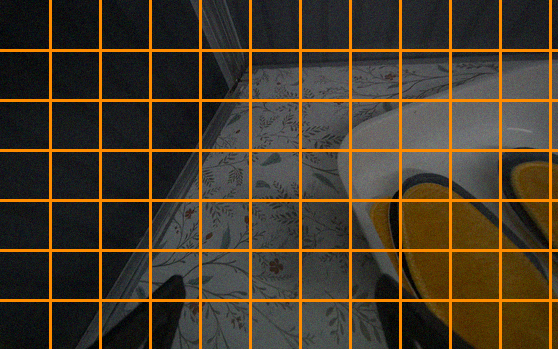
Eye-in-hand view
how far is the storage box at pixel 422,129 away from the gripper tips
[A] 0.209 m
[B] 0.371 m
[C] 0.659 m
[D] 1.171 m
A
